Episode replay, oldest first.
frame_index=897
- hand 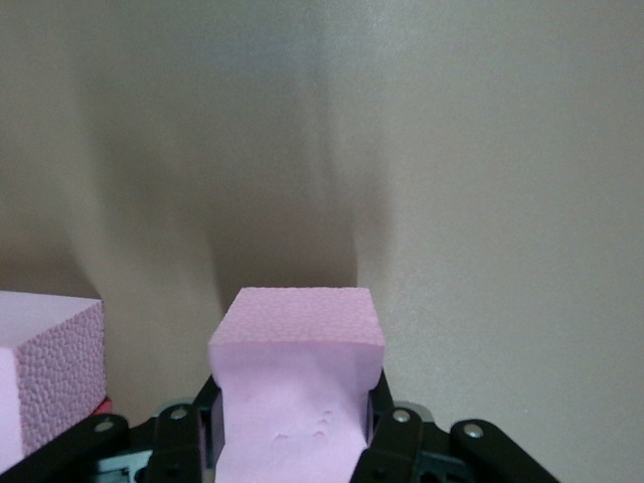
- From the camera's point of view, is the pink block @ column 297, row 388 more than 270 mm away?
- nope
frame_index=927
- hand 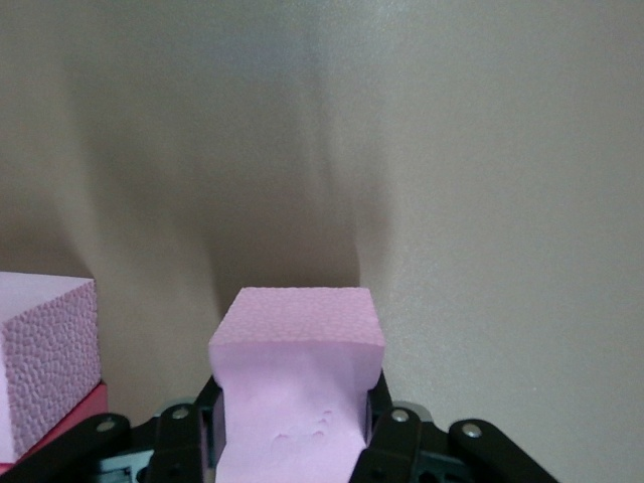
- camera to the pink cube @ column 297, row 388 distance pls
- 134 mm
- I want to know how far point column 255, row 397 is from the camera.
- 134 mm
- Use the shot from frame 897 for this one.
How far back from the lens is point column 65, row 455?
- 95 mm
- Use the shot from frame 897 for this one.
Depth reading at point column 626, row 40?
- 179 mm
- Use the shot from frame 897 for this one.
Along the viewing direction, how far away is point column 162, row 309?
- 207 mm
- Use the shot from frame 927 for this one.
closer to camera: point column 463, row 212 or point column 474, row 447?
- point column 474, row 447
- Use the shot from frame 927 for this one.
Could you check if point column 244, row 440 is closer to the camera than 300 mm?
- yep
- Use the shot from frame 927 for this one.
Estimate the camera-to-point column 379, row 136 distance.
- 183 mm
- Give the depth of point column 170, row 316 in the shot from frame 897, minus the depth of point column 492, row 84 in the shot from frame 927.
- 30 mm
